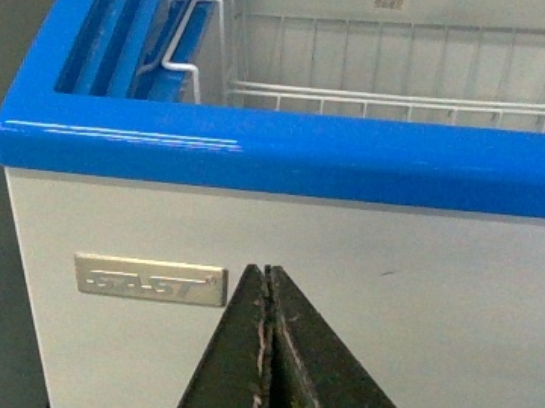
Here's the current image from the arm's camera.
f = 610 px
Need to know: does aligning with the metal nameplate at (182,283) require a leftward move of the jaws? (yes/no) yes
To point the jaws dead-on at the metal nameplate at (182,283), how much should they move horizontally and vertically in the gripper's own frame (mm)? left by 20 mm and down by 125 mm
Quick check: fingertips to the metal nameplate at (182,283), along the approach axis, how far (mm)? 142 mm
